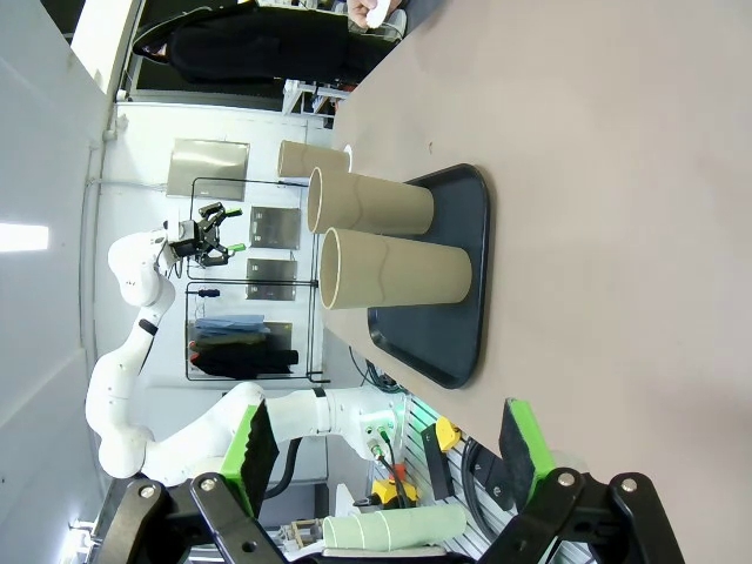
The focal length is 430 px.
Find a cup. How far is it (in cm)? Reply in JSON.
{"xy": [346, 200], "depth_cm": 50.4}
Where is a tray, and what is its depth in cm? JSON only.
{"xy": [435, 340], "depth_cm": 54.8}
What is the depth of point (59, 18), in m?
2.801
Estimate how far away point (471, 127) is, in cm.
48.0
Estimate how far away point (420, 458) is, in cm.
87.0
